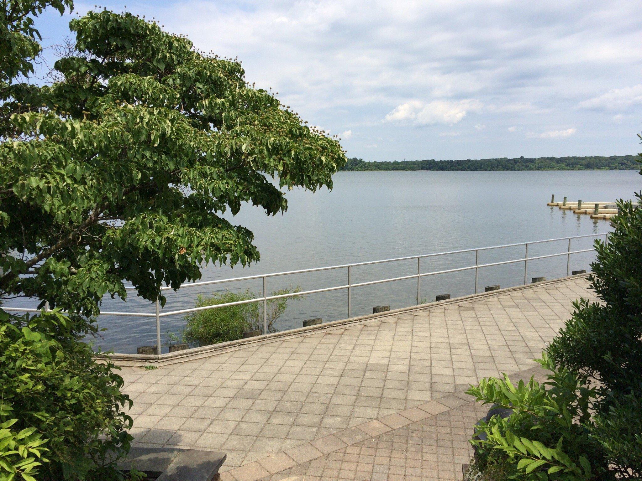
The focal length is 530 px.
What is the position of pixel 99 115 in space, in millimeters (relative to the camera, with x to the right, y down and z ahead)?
(-1547, -878, 3676)

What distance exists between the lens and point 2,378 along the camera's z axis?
2.60m

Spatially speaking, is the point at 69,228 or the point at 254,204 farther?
the point at 254,204

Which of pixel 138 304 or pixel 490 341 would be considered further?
pixel 138 304

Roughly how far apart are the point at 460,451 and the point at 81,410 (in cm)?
374

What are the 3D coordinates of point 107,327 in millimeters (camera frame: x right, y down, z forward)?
(-6632, 2709, 16359)

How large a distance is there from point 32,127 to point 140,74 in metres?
1.35

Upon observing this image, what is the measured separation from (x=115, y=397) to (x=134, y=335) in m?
12.1

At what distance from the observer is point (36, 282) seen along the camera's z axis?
349 cm

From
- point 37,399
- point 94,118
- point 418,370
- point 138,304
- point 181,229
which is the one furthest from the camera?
point 138,304

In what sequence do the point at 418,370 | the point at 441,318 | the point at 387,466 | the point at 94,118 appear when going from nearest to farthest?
the point at 94,118
the point at 387,466
the point at 418,370
the point at 441,318

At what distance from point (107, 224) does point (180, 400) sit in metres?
3.34

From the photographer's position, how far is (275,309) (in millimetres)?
13836

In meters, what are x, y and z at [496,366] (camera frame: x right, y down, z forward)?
(2.54, 1.83, 7.61)

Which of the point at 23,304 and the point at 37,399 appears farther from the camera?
the point at 23,304

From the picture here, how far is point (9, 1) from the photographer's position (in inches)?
140

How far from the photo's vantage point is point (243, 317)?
1266 centimetres

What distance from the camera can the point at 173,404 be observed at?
639 cm

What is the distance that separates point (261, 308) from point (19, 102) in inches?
430

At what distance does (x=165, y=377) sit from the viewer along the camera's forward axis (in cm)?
725

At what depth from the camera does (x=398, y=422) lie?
5.89 meters

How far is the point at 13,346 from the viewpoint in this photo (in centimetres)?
263

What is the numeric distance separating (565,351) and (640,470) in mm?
863
